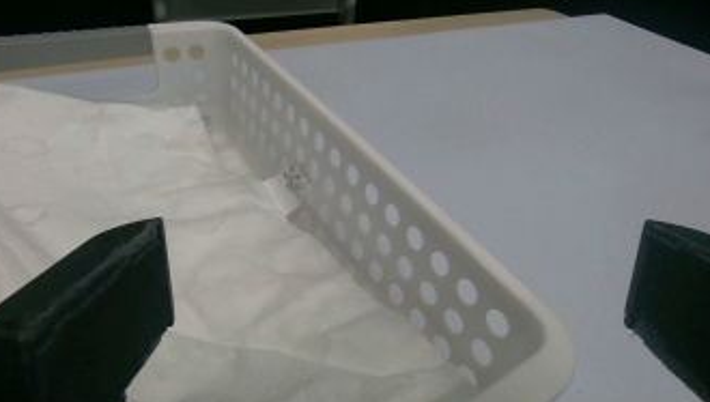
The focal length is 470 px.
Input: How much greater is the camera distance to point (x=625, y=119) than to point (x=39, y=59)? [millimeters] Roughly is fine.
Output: Compared with point (x=39, y=59), point (x=625, y=119) is farther from the lens by 184 millimetres.
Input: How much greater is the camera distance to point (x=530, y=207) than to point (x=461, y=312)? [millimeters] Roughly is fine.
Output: Compared with point (x=461, y=312), point (x=530, y=207) is farther from the lens by 142 millimetres.
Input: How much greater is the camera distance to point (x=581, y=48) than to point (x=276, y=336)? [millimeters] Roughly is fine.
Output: Compared with point (x=276, y=336), point (x=581, y=48) is farther from the lens by 381 millimetres.
